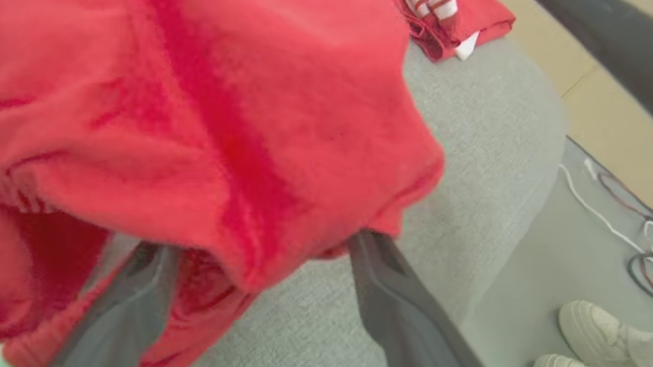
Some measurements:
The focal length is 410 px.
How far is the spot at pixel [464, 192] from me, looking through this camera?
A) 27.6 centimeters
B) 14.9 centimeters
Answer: A
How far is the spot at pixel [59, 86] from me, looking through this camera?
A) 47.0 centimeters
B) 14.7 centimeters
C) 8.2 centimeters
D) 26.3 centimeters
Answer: C
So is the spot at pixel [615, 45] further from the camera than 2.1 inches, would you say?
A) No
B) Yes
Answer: B
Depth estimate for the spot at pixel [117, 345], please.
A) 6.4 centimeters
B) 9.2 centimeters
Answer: A
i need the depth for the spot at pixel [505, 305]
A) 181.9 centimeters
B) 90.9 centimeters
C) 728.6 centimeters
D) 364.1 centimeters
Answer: B
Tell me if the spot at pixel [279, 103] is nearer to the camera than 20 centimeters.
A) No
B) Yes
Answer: B
